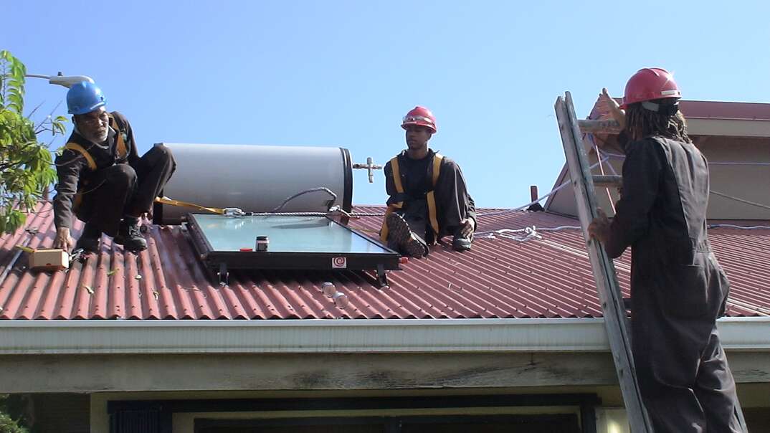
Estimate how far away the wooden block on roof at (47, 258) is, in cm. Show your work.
Opposite edges: (29, 259), (69, 259)
Real size: about 23.9 cm
Size in the image = 69 - 29 = 40 px
Focal length: about 940 px
Distance from the camera = focal length * real size / size in the image = 940 * 23.9 / 40 = 561.6 cm
